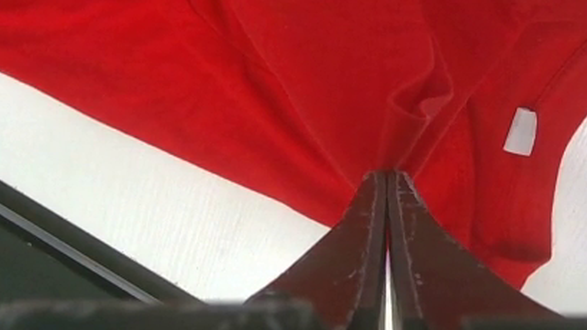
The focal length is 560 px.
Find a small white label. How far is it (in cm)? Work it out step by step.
Location: (521, 137)
Edge pixels: (515, 154), (530, 109)
Span in the image = sqrt((530 - 515)^2 + (154 - 109)^2) = 47 px
Real span ≈ 2.7 cm
Depth = focal length * real span / span in the image = 560 * 2.7 / 47 = 32.2 cm
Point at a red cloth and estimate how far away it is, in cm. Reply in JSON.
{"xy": [302, 3], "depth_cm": 33.1}
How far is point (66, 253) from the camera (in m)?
0.422
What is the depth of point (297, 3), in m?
0.332
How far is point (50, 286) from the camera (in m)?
0.428
